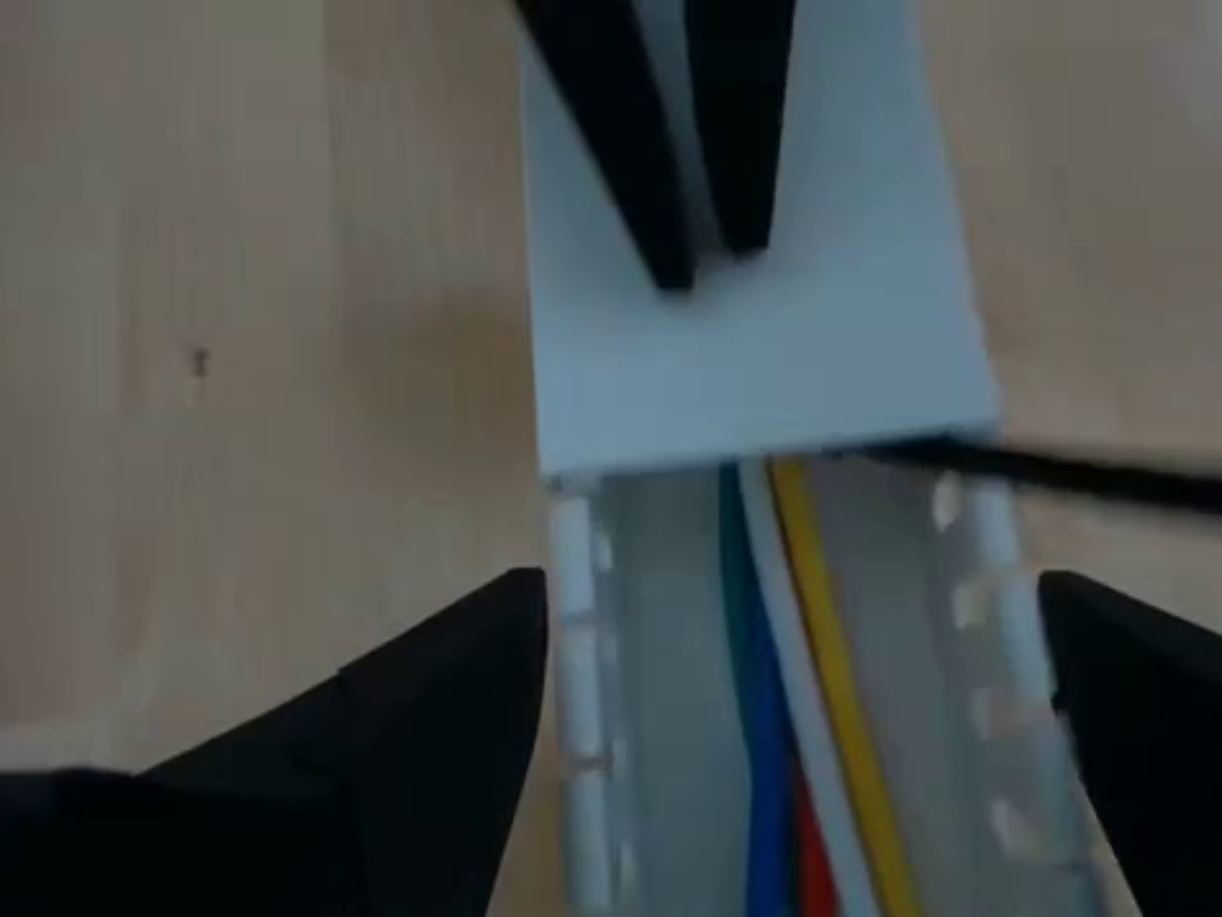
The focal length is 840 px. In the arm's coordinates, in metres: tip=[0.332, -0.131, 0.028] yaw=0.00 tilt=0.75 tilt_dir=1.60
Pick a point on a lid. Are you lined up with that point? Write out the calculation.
Lid: at (815, 350)
Where the gripper would land if lowered straight down: (779, 642)
Error right in the image: about 0.002 m
Error up in the image: about 0.026 m
Image right, in the arm's axes = (cos(yaw), sin(yaw)) = (cos(0.00), sin(0.00)) = (1.000, 0.000)
Image up, in the arm's axes = (-sin(yaw), cos(yaw)) = (0.000, 1.000)
Move = error right * image right + error up * image up = 0.002 * (1.000, 0.000) + 0.026 * (0.000, 1.000) = (0.002, 0.026) m
Goal = tip + move = (0.332, -0.131) + (0.002, 0.026) = (0.334, -0.105) m
Distance to move = sqrt(0.002^2 + 0.026^2) = 0.026 m
Lined up (within 0.02 m)? 0.026 >= 0.02, so no
